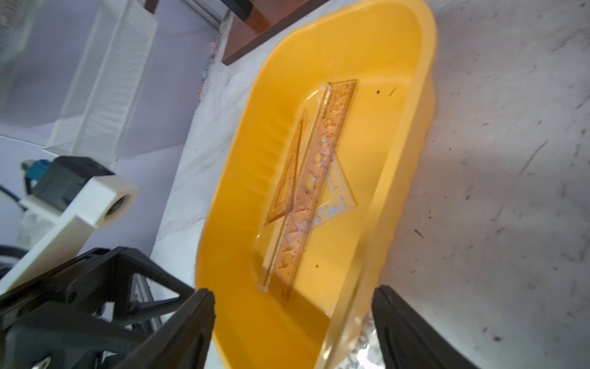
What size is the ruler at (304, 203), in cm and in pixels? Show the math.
Actual span ≈ 21.6 cm
Opposite edges: (276, 296), (342, 82)
Apparent span = √((342 - 276)² + (296 - 82)²) = 224 px
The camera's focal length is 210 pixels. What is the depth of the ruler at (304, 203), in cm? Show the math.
Depth = focal length × actual span / apparent span = 210 × 21.6 / 224 = 20.2 cm
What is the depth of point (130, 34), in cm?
43.3
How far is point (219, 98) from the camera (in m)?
0.46
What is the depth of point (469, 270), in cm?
11.8
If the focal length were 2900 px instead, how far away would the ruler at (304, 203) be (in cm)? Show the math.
Depth = focal length × actual span / apparent span = 2900 × 21.6 / 224 = 279.6 cm
